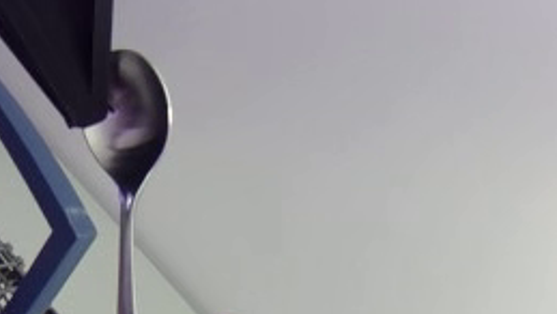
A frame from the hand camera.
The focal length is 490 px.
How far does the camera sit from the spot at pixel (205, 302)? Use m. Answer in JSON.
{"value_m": 0.711}
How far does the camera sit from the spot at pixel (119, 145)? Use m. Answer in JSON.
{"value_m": 0.144}
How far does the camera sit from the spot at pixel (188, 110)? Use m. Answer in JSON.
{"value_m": 0.723}
